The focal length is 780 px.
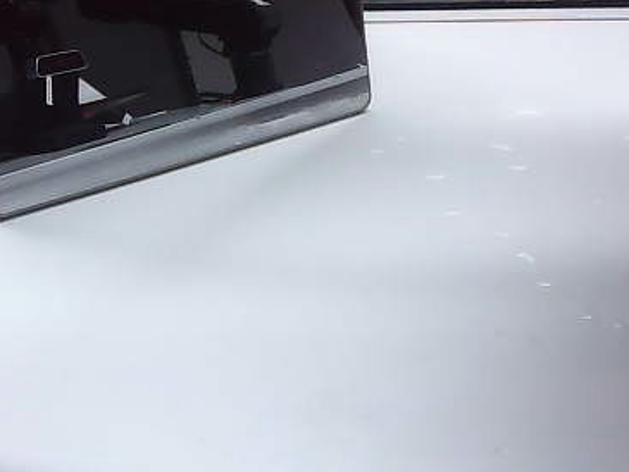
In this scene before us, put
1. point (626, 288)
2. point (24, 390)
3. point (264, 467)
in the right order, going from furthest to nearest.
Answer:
point (626, 288)
point (24, 390)
point (264, 467)

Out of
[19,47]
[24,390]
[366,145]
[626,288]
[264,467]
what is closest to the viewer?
[264,467]

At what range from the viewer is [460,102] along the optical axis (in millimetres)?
430

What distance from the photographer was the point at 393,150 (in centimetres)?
39.4

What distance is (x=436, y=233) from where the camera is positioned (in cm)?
34.0

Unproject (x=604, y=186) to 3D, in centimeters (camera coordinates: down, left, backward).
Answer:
(-2.2, -13.0, -36.2)

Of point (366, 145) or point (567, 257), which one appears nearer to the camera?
point (567, 257)

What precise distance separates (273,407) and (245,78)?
18.5 cm

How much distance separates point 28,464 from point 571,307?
0.664ft

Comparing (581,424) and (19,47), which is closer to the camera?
(581,424)

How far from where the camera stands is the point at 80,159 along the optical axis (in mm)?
367

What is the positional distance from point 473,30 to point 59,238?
296 mm

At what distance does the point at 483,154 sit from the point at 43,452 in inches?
9.63

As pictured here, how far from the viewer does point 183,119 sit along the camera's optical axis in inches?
15.04

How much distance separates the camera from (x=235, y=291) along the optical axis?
31.5cm

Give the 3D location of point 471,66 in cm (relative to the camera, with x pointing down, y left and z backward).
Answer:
(-9.9, -9.1, -46.4)

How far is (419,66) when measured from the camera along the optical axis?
467 millimetres

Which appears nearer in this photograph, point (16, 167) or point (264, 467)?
point (264, 467)

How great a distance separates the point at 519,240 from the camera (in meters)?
0.334

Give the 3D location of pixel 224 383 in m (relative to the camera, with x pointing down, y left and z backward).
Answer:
(0.053, 0.032, -0.276)

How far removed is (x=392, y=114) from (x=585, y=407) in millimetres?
206

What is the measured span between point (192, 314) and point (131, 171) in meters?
0.105

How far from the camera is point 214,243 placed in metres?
0.340
